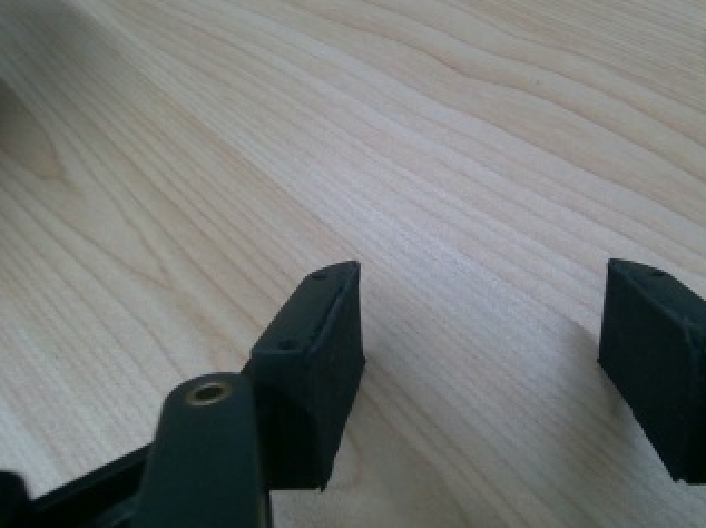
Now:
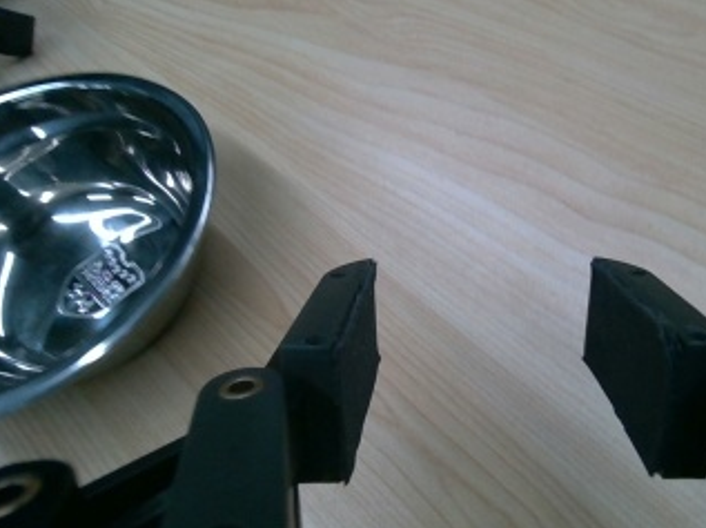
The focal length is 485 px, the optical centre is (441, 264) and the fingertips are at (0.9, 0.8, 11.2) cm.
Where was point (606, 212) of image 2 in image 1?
[488, 69]
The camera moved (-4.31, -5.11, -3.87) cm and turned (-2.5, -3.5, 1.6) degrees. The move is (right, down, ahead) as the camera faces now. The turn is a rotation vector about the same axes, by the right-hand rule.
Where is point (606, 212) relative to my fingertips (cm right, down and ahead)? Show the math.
In image 1: (488, 69)
Lens distortion: small
Corrected for the turn = (488, 69) rotated by (2.5, 3.5, -1.6) degrees = (513, 41)
Disparity in y = 41 - 212 = -171 px
Pixels from centre = 41 - 264 = -223 px
Depth = (focal length * move down - pixels from centre * move ahead) / disparity = (485 * (-5.11) - (-223) * (-3.87)) / (-171) = (-2478.35 - 863.01) / (-171) = -3341.36 / (-171) = 19.5 cm
Right of the camera = (x - centre x) * depth / focal length = (606 - 441) * 19.5 / 485 = 6.6 cm
Down from the camera = (y - centre y) * depth / focal length = (212 - 264) * 19.5 / 485 = -2.1 cm
Offset = (right, down, depth) - fingertips = (6.6, -2.1, 19.5) - (0.9, 0.8, 11.2) = (5.7, -2.9, 8.3) cm
Between the fingers? no
